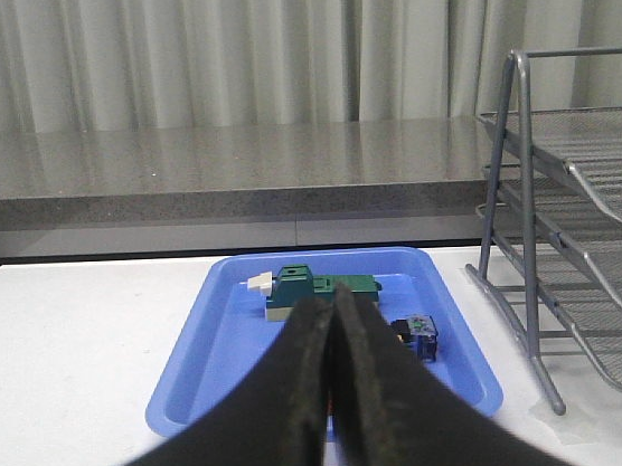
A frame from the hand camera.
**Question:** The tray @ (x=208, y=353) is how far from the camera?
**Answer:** Somewhere near 522mm.

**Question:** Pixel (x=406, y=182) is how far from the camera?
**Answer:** Somewhere near 729mm.

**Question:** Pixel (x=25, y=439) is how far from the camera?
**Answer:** Somewhere near 439mm.

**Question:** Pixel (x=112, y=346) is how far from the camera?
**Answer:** Somewhere near 562mm.

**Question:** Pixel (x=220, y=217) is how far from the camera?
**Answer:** Somewhere near 757mm.

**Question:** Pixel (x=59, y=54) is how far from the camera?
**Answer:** Somewhere near 1274mm.

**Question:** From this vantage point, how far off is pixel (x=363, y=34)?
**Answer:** I'd say 1217mm.

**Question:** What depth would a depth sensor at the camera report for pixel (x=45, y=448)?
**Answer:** It's about 428mm away.

